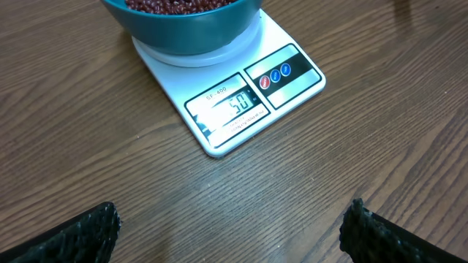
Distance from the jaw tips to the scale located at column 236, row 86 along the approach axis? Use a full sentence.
Ignoring sideways offset, the scale located at column 236, row 86 is ahead of the fingertips along the gripper's axis by 167 mm.
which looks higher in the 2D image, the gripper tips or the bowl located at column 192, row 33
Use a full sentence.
In the 2D image, the bowl located at column 192, row 33 appears higher than the gripper tips.
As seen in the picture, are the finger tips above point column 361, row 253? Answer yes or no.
Yes.
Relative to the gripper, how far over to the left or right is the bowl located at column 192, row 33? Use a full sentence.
I need to move sideways to line up with the bowl located at column 192, row 33, and the move is 33 mm to the left.
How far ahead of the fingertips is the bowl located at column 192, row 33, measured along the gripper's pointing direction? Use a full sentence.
Only counting the approach direction, the bowl located at column 192, row 33 is forward of the fingertip plane by 130 mm.
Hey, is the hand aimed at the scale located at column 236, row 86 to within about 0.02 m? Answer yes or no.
Yes
